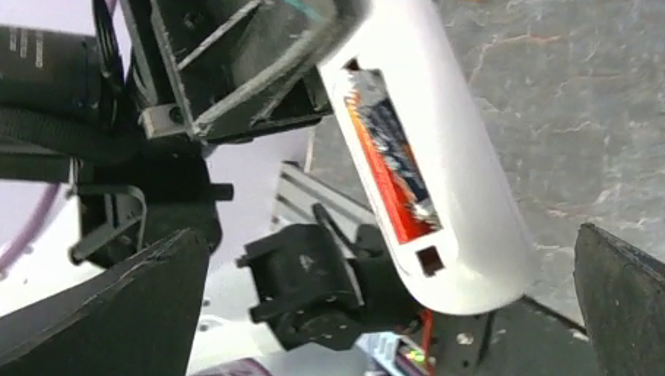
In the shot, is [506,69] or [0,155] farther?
[506,69]

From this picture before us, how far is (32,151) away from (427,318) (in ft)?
1.085

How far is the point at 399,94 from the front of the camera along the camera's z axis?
6.33 inches

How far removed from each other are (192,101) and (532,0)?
32.5 centimetres

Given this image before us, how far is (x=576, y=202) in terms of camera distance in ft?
1.336

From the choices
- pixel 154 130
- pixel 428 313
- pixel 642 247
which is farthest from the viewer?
pixel 428 313

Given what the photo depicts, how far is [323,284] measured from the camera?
0.453 metres

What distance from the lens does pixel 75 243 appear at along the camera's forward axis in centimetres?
35.2

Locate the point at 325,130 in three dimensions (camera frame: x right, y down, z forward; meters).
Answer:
(-0.006, -0.065, 0.722)

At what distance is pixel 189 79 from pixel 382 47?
83 millimetres

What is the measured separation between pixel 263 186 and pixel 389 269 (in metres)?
0.322

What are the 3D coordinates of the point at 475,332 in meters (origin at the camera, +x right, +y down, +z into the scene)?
(0.109, 0.110, 0.473)

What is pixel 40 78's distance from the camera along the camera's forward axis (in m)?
0.279

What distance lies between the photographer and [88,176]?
31.3 centimetres

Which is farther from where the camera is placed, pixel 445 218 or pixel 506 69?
pixel 506 69

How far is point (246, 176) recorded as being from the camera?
31.29 inches

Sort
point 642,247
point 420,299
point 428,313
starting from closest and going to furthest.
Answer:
point 420,299, point 642,247, point 428,313

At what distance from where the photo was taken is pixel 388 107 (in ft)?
0.541

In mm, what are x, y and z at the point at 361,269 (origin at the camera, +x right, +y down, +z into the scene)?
(25, 65, 509)

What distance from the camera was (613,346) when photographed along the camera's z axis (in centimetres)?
11.9

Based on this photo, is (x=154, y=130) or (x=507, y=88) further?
(x=507, y=88)

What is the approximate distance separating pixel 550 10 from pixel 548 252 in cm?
17.2
